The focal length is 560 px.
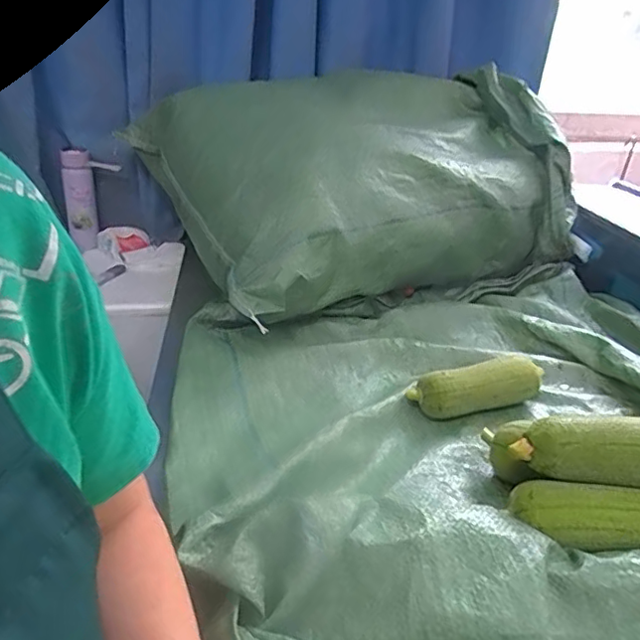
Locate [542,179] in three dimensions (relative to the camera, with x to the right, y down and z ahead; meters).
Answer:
(0.411, -0.260, 1.035)

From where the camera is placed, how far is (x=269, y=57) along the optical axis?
1.222 m

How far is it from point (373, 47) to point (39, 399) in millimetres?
1271

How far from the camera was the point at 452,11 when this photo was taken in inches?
48.68

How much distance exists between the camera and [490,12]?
121.8 centimetres

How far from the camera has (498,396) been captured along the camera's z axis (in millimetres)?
714

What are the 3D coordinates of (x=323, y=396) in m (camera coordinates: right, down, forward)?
(0.005, 0.099, 0.729)

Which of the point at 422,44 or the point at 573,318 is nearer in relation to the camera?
the point at 573,318

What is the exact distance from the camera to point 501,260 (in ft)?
3.350

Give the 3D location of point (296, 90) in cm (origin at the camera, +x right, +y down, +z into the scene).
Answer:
(-4.8, -47.0, 114.8)

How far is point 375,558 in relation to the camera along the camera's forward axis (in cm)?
44.9

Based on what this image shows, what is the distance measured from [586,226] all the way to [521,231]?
160 mm

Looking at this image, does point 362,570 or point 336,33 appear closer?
point 362,570

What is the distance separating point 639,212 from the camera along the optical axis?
1131 millimetres

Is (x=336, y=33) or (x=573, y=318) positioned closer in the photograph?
(x=573, y=318)

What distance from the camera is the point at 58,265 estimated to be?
235 millimetres

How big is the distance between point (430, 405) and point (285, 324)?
26.1cm

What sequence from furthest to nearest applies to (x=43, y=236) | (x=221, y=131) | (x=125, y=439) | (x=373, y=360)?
(x=221, y=131)
(x=373, y=360)
(x=125, y=439)
(x=43, y=236)

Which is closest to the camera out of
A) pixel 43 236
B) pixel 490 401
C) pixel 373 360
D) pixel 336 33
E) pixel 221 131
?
pixel 43 236

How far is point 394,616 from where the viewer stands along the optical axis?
16.88 inches

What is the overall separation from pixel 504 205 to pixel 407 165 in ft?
0.641

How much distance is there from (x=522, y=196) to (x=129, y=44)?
863mm

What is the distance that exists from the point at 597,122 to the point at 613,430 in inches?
53.48
